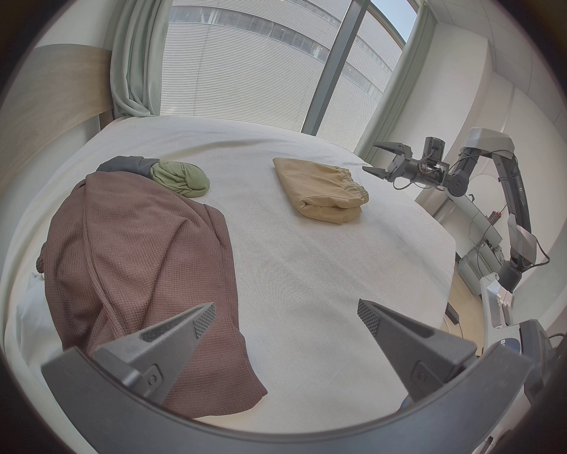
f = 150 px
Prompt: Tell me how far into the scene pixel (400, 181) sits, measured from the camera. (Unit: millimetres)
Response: 1576

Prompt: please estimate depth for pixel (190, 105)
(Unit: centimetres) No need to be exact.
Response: 81

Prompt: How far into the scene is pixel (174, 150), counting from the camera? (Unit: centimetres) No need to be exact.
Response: 37

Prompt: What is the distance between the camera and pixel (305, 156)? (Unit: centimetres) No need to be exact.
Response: 66

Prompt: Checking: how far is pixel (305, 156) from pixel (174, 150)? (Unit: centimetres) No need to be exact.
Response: 53

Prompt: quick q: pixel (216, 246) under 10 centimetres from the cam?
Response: no

